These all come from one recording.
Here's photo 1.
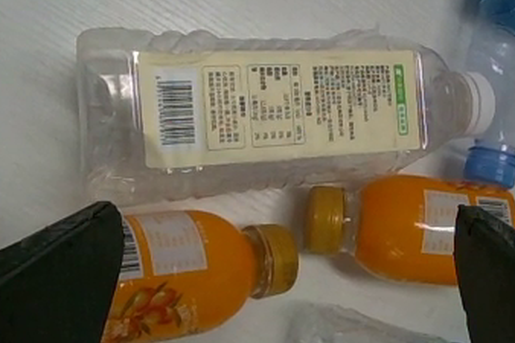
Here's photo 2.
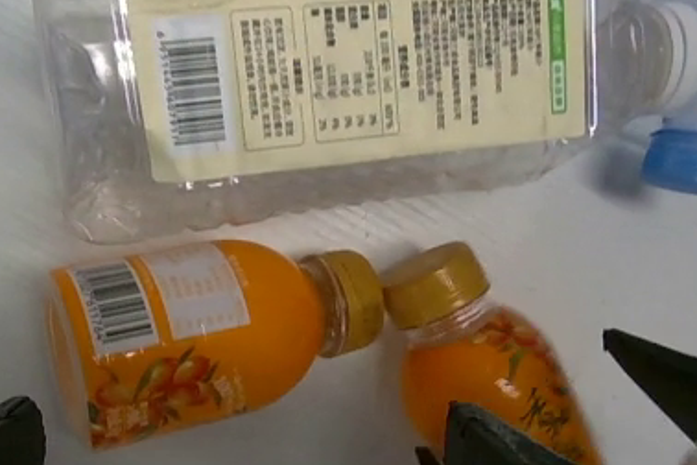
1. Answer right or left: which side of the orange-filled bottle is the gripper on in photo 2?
right
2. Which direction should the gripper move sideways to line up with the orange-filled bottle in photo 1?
right
